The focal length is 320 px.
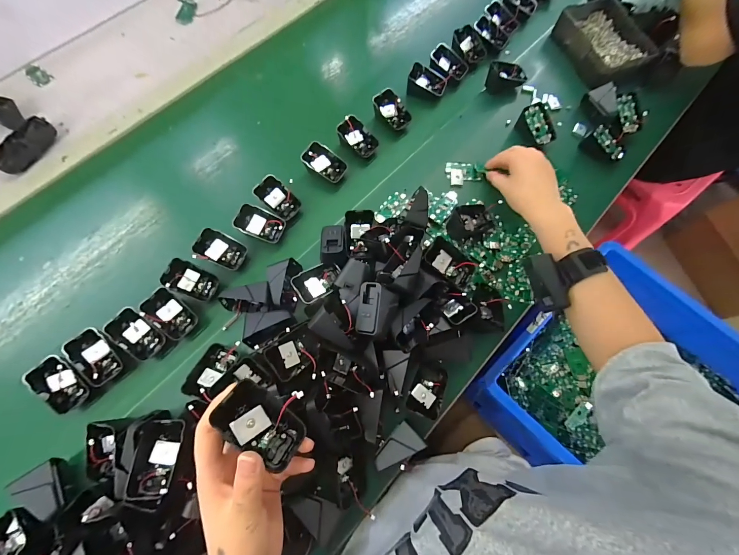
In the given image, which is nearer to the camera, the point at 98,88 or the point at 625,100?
the point at 625,100

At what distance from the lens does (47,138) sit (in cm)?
55.0

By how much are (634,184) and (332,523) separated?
1074 millimetres

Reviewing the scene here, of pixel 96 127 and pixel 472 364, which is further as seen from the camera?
pixel 96 127

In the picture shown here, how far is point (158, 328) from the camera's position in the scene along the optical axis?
42.4 centimetres

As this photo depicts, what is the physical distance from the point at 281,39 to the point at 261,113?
0.147 meters

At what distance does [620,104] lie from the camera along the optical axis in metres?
0.553

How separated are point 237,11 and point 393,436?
2.854 ft

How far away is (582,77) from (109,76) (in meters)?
0.922

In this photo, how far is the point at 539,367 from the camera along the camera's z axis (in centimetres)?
64.5

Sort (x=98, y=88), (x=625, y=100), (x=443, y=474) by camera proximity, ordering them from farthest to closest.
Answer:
(x=98, y=88)
(x=625, y=100)
(x=443, y=474)

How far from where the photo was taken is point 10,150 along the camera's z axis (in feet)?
1.745

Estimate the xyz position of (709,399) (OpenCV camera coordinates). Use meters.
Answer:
(0.270, 0.097, 0.252)

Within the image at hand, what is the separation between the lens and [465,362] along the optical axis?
1.383 ft

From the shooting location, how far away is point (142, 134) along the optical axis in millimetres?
564

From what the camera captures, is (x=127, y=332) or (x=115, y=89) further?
(x=115, y=89)

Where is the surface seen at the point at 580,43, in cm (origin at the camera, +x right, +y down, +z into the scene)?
(39.3, -43.5, 59.1)

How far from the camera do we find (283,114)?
65.3cm

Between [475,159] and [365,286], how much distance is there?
322 millimetres

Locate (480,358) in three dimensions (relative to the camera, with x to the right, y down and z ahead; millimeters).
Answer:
(151, 110, 429)

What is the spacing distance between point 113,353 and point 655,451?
583mm

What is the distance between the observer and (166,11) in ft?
2.221

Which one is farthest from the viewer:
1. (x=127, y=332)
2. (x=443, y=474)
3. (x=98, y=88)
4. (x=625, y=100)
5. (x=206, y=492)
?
(x=98, y=88)
